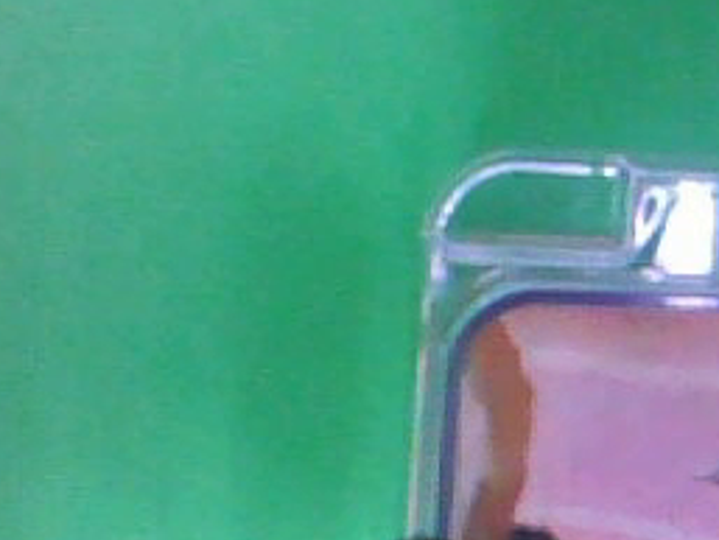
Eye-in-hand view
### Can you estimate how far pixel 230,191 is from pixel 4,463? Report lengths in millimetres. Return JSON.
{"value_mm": 46}

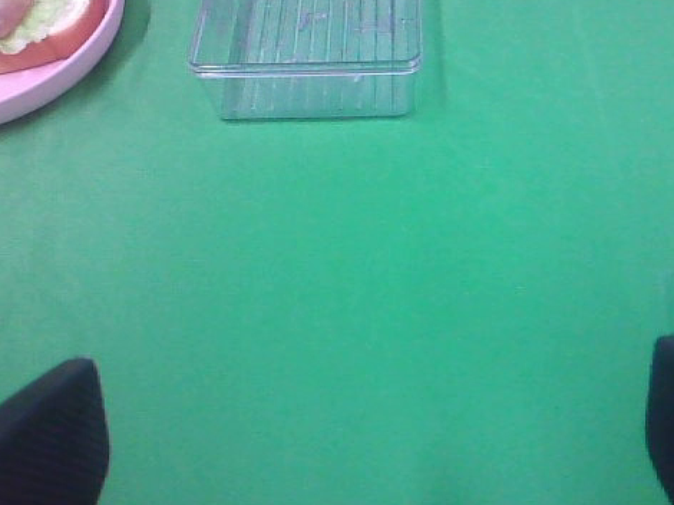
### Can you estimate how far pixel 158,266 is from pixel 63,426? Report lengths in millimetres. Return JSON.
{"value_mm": 284}

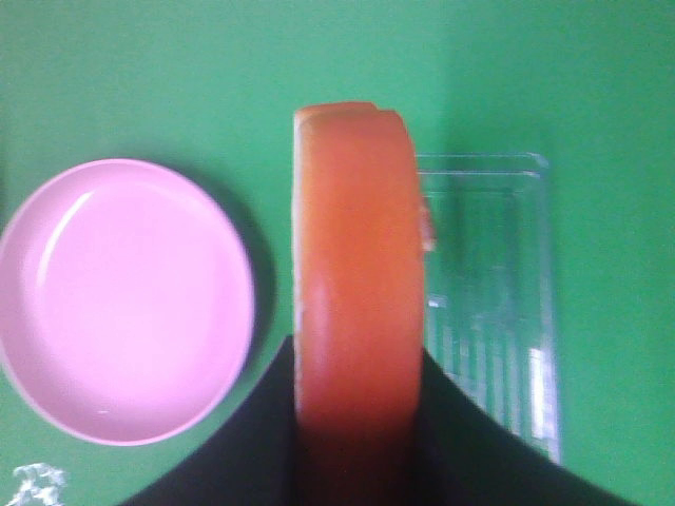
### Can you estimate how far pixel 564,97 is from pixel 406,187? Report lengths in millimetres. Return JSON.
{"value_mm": 340}

